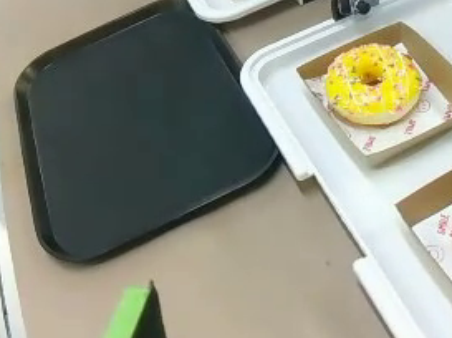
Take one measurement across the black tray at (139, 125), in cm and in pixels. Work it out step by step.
Physical size ≈ 25.9 cm
Edge pixels: (26, 180), (237, 78)
Size in pixels = sqrt((237 - 26)^2 + (180 - 78)^2) = 234 px
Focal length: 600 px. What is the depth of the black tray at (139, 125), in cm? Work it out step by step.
Depth = focal length * physical size / size in pixels = 600 * 25.9 / 234 = 66.4 cm
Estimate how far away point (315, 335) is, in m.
0.444
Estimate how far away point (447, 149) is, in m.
0.537
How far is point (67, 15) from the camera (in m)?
0.810
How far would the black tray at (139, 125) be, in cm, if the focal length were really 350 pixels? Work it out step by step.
Depth = focal length * physical size / size in pixels = 350 * 25.9 / 234 = 38.7 cm
